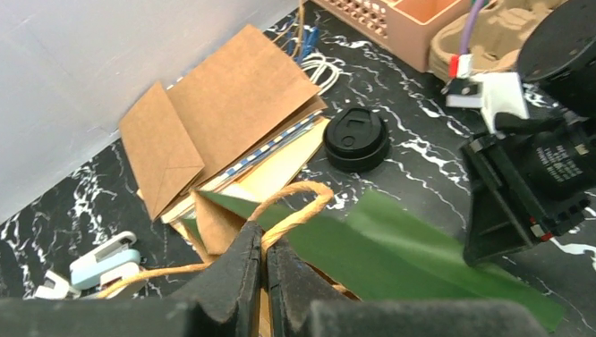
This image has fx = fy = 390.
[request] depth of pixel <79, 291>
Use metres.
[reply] It's about 0.531 metres away.
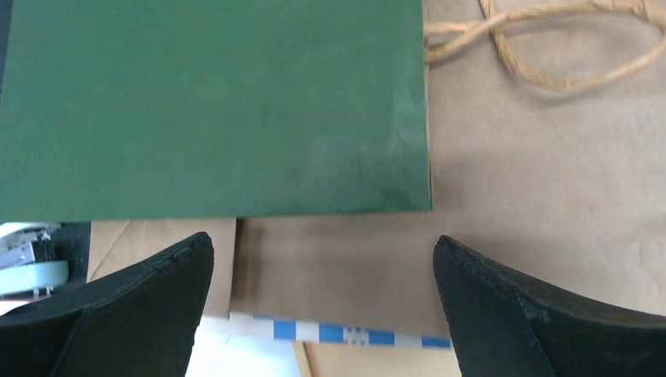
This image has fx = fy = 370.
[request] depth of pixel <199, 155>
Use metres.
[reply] It's about 0.174 metres away.
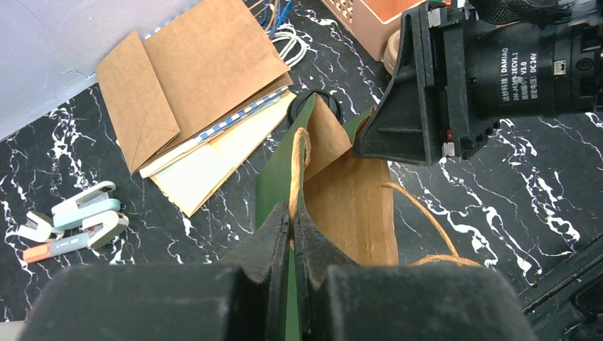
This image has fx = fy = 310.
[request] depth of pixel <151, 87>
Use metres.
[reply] It's about 0.514 metres away.
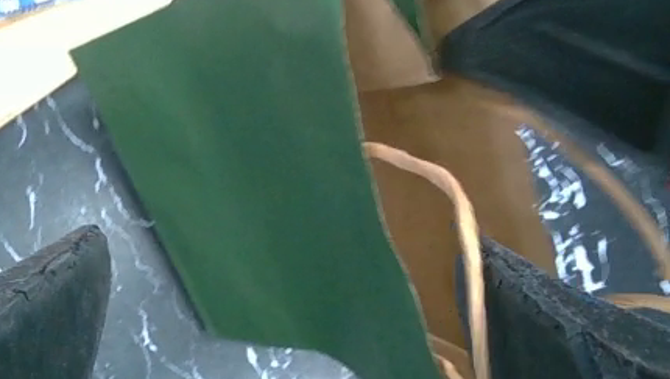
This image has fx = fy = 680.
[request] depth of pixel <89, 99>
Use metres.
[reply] It's about 0.471 metres away.
